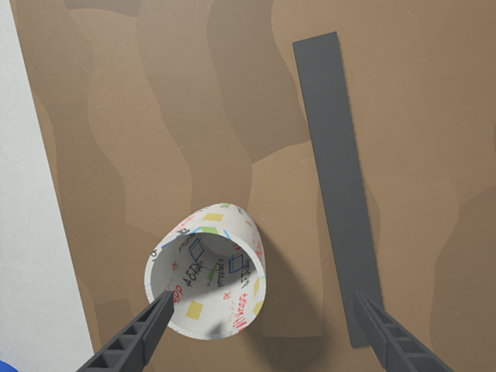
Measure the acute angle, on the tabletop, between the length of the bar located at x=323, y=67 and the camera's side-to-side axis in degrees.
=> 77 degrees
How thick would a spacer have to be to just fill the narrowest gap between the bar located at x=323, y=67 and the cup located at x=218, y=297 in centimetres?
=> 5.5 centimeters
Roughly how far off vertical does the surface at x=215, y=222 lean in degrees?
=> 1 degree
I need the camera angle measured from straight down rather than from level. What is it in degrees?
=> 11 degrees
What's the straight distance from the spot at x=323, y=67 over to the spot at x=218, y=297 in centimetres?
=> 17.2 centimeters
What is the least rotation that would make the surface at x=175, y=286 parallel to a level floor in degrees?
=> 87 degrees
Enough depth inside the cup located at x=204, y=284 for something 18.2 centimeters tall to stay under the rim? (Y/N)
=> N
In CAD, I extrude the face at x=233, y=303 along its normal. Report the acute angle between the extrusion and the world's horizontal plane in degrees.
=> 3 degrees
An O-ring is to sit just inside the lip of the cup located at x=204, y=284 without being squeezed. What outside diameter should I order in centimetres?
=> 5.7 centimeters
